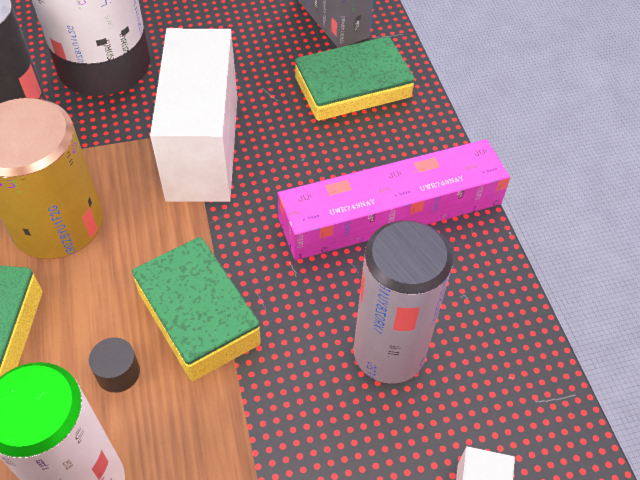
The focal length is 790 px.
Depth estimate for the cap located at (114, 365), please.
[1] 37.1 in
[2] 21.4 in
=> 2
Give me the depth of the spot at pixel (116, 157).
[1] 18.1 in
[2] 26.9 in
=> 2
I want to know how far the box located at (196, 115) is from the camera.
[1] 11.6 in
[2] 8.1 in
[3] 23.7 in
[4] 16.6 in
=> 3
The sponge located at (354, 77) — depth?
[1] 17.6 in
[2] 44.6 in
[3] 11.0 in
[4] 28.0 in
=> 4
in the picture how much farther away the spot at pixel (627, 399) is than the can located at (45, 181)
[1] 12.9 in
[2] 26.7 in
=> 2
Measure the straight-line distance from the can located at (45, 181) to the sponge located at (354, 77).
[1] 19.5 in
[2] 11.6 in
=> 2
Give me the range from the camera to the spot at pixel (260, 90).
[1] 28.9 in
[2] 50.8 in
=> 1
